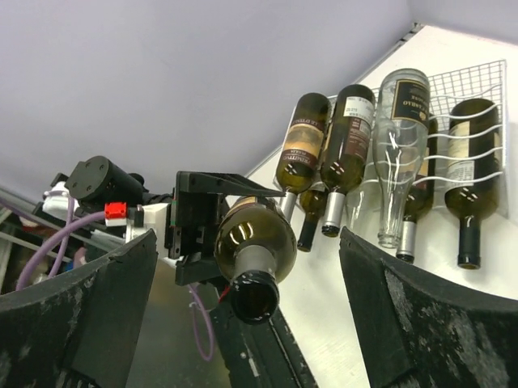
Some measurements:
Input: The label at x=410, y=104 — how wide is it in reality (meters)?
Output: approx. 0.055 m
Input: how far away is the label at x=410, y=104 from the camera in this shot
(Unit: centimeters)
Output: approx. 49.0 cm
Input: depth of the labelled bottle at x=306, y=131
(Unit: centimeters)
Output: approx. 59.7 cm
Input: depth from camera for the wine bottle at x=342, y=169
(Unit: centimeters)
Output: approx. 52.0 cm
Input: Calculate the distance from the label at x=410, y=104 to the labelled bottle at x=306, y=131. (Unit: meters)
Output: approx. 0.183 m
